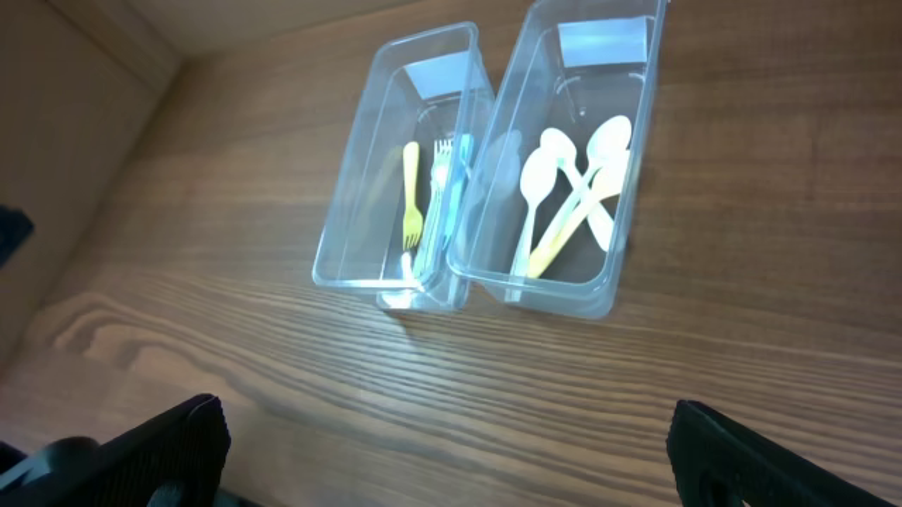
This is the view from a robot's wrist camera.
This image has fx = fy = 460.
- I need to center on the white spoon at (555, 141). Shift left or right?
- I'm going with right.
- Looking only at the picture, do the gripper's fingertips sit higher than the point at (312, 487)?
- Yes.
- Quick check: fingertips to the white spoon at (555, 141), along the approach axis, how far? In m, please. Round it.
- Still 0.42 meters.
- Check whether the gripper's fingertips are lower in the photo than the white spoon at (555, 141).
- Yes.
